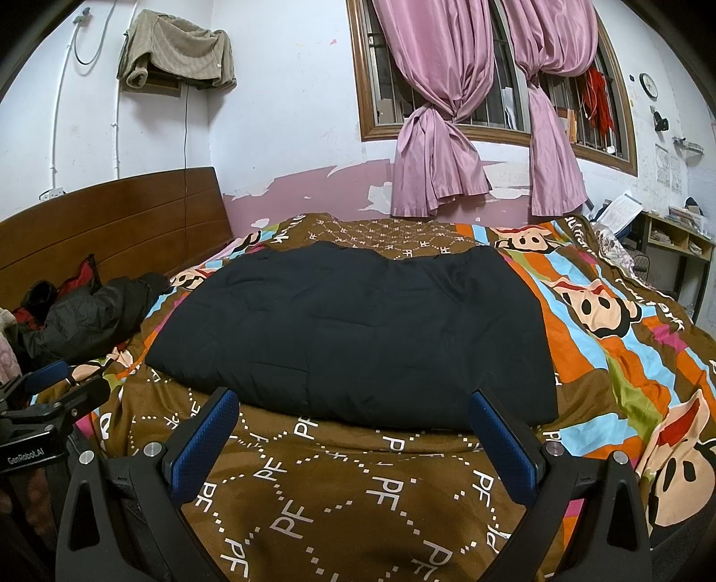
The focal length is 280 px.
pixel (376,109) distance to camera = 1132mm
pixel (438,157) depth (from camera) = 1094mm
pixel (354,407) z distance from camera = 260mm
